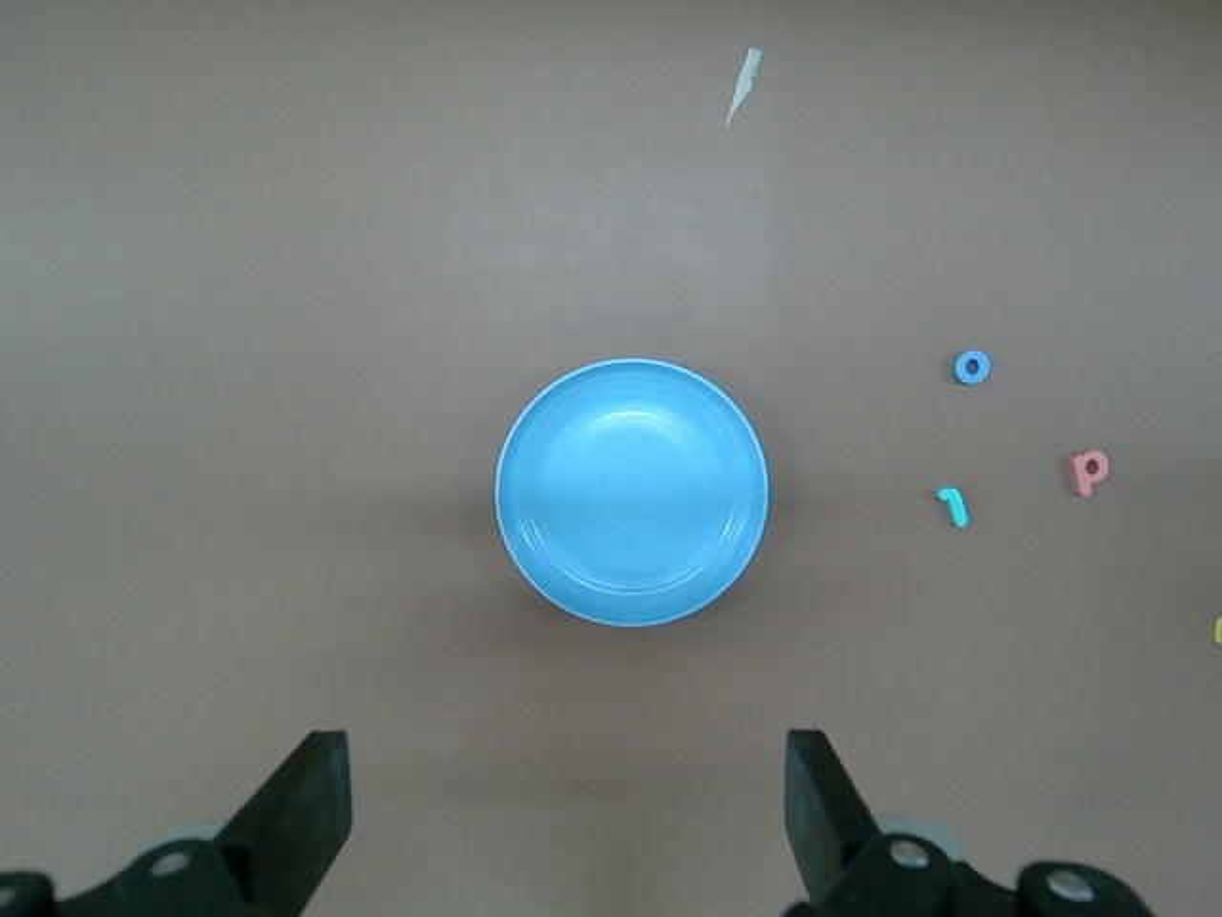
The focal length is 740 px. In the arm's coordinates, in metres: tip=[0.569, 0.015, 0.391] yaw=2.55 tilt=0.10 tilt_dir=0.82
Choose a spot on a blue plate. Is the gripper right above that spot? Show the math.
Blue plate: pixel (631, 472)
Spot straight below the gripper: (610, 454)
Error right in the image ≈ 0.014 m
Error up in the image ≈ -0.014 m
Image right, in the arm's axes = (cos(yaw), sin(yaw)) = (cos(2.55), sin(2.55)) = (-0.830, 0.558)
Image up, in the arm's axes = (-sin(yaw), cos(yaw)) = (-0.558, -0.830)
Move = error right × image right + error up × image up = 0.014 × (-0.830, 0.558) + (-0.014) × (-0.558, -0.830) = (-0.004, 0.019) m
New position = tip + move = (0.569, 0.015) + (-0.004, 0.019) = (0.565, 0.034) m
Distance to move = √((-0.004)² + 0.019²) = 0.019 m
Lined up (within 0.02 m)? 0.019 < 0.02, so yes
